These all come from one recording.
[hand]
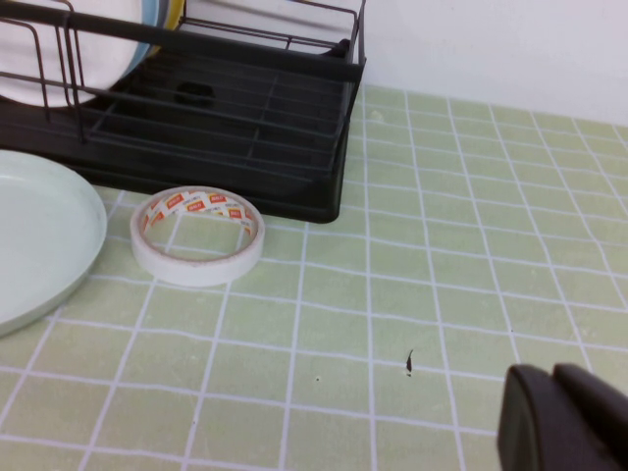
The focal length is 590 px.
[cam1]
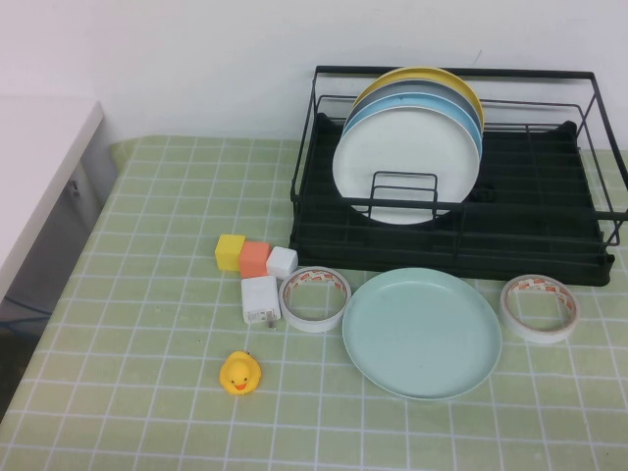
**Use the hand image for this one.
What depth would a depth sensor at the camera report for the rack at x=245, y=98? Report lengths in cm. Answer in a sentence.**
It's 54.4 centimeters away.

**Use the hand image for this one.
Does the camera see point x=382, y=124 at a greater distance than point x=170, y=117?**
Yes

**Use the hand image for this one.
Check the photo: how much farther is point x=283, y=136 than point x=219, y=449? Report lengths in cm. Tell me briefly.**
Estimated 18.8 centimeters.

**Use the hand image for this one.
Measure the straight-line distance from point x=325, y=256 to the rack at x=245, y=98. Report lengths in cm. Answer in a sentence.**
It's about 20.6 centimeters.

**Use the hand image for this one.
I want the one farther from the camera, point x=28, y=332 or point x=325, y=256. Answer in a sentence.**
That would be point x=325, y=256.

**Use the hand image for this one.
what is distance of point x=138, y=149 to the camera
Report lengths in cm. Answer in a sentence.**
It's about 43.9 centimeters away.

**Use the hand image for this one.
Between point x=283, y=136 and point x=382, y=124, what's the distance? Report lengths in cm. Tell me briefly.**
Somewhere around 13.4 centimeters.

